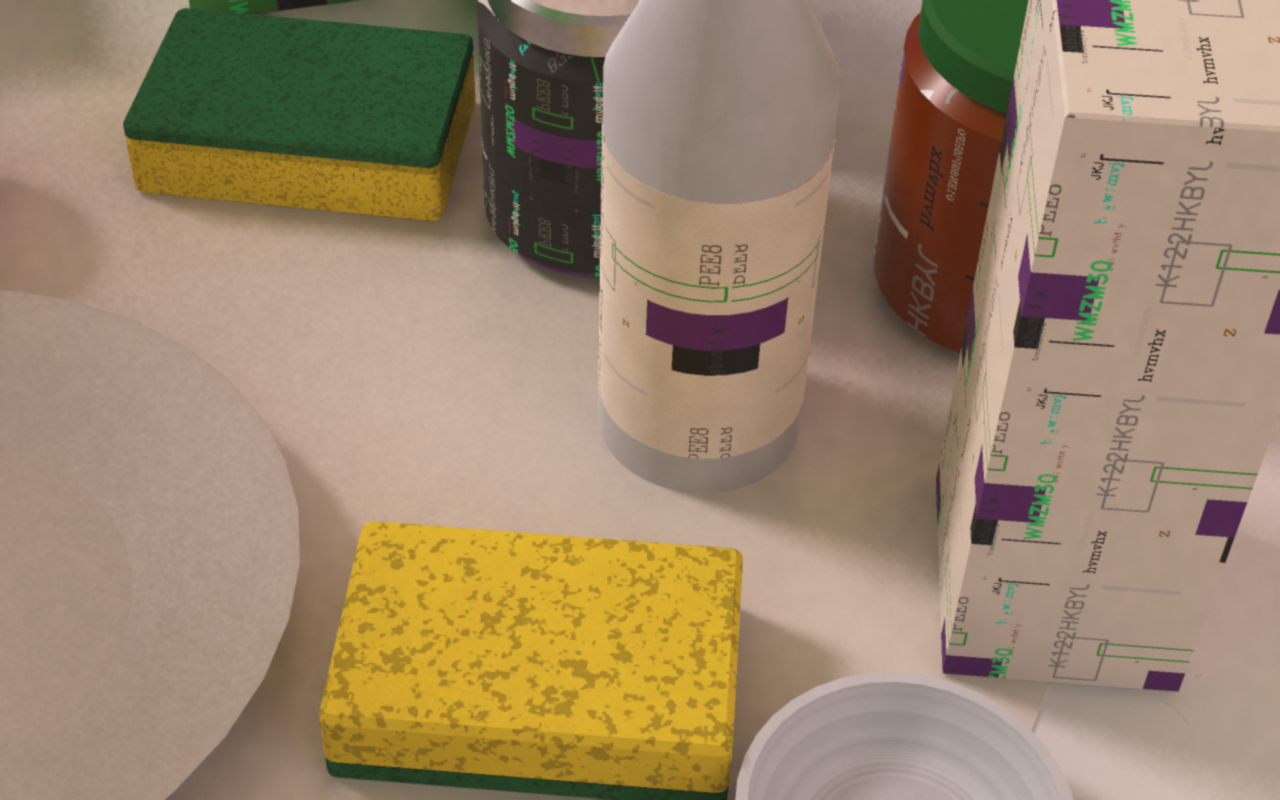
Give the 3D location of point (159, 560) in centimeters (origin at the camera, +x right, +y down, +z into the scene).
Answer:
(-13.3, 4.4, 56.1)

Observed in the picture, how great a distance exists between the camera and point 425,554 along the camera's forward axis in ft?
1.772

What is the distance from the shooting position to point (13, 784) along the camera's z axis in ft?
1.671

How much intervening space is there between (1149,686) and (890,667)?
0.069 metres

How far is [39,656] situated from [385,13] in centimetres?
31.0

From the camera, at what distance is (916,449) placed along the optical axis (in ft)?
1.991

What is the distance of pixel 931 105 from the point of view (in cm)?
58.0

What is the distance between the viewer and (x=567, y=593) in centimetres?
53.2

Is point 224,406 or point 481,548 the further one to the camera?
point 224,406

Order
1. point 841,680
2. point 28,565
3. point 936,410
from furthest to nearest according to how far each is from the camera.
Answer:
point 936,410
point 28,565
point 841,680

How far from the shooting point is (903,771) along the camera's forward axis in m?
0.522

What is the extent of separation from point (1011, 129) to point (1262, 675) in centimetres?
17.3

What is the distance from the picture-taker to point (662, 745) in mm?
501

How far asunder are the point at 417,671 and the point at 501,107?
0.190 meters

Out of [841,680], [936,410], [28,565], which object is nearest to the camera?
[841,680]

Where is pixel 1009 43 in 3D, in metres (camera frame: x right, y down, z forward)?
(0.103, -0.100, 0.566)

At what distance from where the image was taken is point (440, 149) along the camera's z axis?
0.655 m

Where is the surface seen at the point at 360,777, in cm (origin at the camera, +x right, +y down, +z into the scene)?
(-7.2, 9.7, 51.9)

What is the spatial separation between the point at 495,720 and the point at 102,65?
34.0 cm

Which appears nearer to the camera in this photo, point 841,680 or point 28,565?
point 841,680

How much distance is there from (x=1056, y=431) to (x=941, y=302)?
0.146 m

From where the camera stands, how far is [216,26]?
69.7 centimetres
